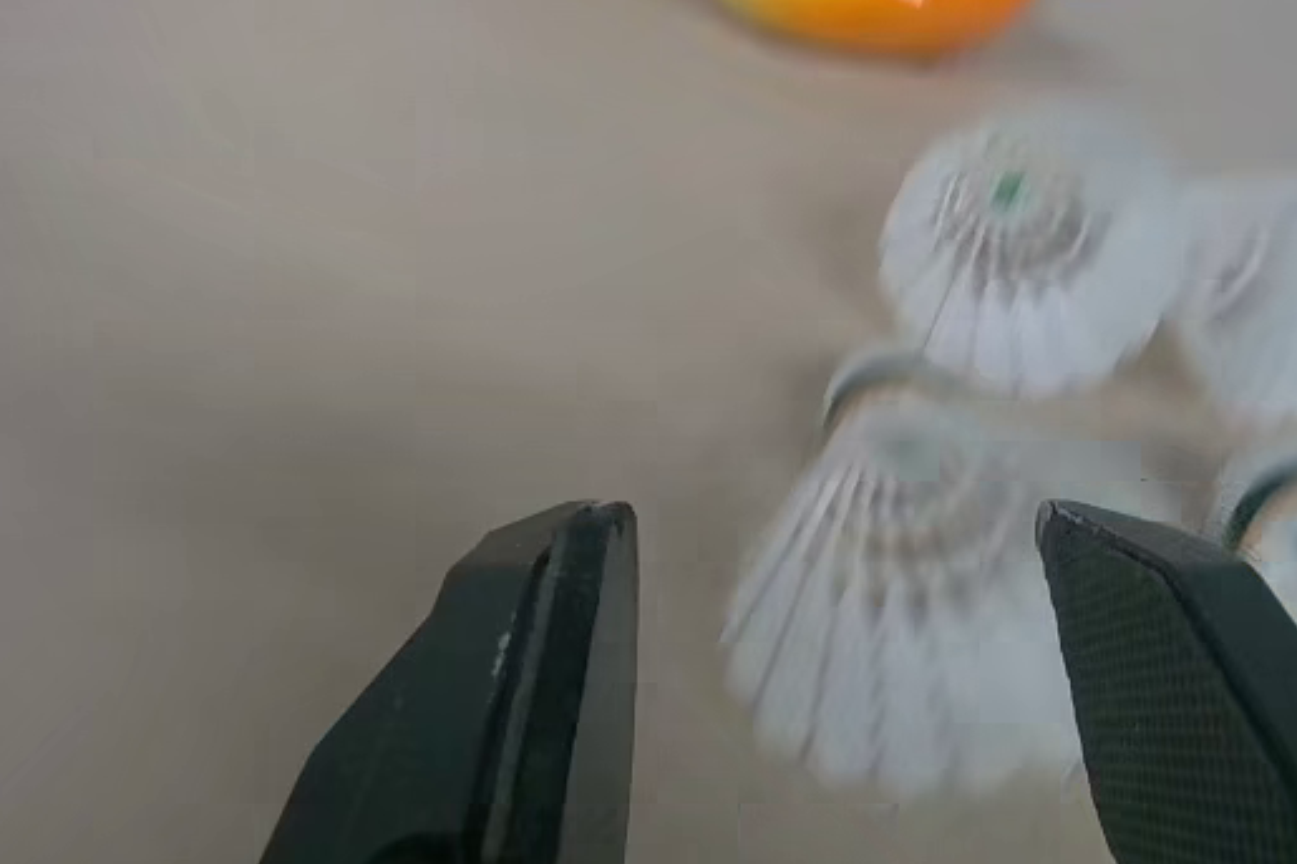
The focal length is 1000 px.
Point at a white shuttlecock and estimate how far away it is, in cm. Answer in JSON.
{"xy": [1031, 270], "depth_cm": 20.8}
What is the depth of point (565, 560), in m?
0.079
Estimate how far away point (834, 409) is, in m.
0.187
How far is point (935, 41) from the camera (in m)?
0.309
